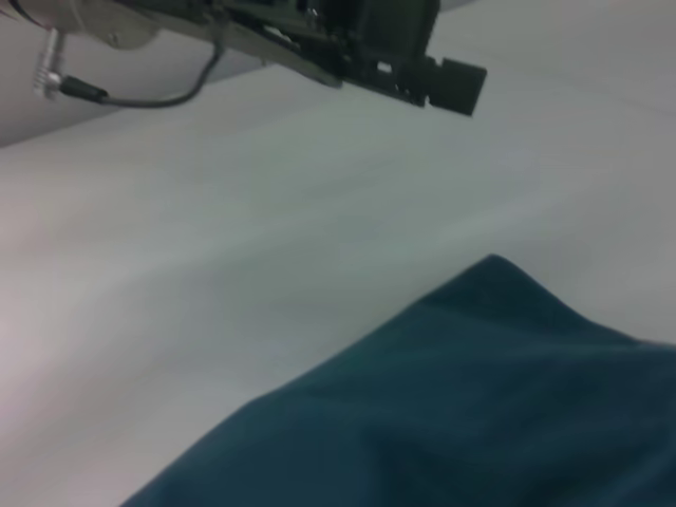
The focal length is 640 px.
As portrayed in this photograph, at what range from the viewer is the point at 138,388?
1.084 ft

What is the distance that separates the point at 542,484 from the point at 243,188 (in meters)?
0.335

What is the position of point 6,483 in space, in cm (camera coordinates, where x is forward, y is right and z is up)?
(29.7, -15.5, -10.4)

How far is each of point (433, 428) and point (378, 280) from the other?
118 mm

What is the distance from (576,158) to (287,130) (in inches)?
10.34

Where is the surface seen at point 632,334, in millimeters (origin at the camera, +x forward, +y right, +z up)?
(298, 133, -36)

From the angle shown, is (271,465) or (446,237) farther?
(446,237)

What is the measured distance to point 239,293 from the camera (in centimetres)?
38.7

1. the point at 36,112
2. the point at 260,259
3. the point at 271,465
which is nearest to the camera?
the point at 271,465

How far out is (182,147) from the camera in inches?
23.73

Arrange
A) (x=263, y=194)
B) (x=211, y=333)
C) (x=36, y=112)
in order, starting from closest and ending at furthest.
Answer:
1. (x=211, y=333)
2. (x=263, y=194)
3. (x=36, y=112)

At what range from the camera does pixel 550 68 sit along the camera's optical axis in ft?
1.954

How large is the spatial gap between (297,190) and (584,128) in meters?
0.219

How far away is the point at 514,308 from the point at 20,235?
1.270ft

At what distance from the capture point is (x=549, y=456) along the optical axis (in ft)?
0.824

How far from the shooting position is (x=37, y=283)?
17.27 inches

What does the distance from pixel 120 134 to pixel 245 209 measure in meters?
0.256

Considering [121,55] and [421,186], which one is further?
[121,55]

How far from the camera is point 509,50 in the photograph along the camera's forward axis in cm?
65.4

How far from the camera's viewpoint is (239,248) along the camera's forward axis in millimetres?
431

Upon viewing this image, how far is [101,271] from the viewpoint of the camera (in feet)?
1.436

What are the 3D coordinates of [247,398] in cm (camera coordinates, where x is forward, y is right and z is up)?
(31.0, -4.7, -6.9)

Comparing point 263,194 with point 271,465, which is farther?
point 263,194
